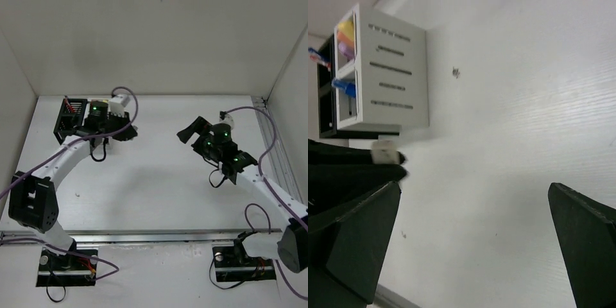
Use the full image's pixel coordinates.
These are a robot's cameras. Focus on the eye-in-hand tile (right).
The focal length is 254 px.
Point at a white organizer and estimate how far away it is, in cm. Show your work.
Location: (392, 77)
Edges: (335, 68), (426, 66)
Size in pixels = √((426 - 335)² + (68 - 66)²) = 91 px
Actual size ≈ 16.0 cm
Depth = focal length × actual size / size in pixels = 254 × 16.0 / 91 = 44.7 cm
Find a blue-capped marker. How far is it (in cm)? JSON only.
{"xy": [343, 86], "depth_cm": 43.4}
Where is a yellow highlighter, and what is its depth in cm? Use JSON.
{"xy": [347, 29], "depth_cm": 40.7}
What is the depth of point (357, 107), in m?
0.391
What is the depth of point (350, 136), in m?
0.563
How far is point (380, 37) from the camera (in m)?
0.411
